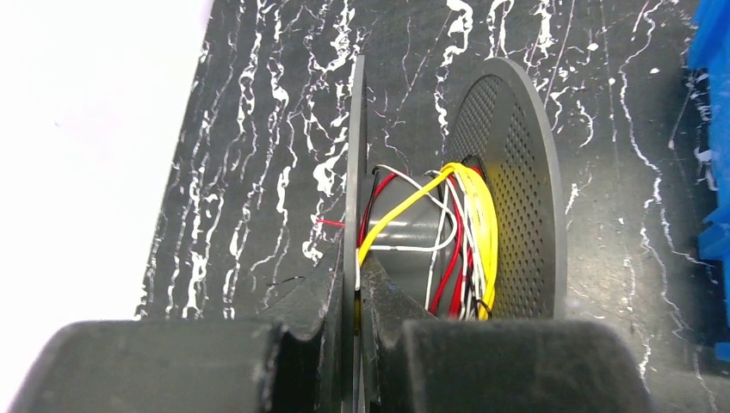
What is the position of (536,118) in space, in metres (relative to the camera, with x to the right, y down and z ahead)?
(0.060, -0.031, 0.123)

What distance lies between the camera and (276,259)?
0.381 m

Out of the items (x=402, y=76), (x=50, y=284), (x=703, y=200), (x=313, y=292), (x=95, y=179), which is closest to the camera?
(x=313, y=292)

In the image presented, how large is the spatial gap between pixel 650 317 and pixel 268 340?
28.1cm

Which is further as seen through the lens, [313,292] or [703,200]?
[703,200]

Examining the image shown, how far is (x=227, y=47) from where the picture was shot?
53.6 centimetres

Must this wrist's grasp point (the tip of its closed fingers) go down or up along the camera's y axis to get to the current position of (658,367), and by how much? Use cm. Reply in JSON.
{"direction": "down", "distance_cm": 7.8}

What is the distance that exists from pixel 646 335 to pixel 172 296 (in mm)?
451

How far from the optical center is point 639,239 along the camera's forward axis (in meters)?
0.247

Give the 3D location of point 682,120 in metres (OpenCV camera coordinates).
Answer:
(0.226, -0.062, 0.256)

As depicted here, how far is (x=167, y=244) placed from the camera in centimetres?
46.7

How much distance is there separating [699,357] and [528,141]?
0.660ft

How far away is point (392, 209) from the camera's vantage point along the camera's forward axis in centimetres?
17.3

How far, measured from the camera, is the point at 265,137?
44.2 centimetres

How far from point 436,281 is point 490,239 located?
0.094 feet

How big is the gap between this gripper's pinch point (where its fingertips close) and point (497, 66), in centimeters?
10.0

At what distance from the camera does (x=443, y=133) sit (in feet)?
1.106

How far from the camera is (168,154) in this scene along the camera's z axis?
1.714 feet

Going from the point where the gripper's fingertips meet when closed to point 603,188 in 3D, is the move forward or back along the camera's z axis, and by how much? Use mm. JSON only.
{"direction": "forward", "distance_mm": 117}

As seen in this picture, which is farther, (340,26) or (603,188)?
(340,26)

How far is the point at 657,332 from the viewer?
0.229m

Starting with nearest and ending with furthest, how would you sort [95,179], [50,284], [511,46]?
[511,46] < [50,284] < [95,179]

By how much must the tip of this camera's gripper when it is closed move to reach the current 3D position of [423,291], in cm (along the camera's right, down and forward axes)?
(3.1, 1.8, 1.3)

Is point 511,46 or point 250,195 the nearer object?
point 511,46

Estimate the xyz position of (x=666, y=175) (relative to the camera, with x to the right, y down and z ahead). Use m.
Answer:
(0.210, -0.023, 0.251)

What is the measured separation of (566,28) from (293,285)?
335 mm

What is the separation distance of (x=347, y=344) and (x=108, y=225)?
19.06 inches
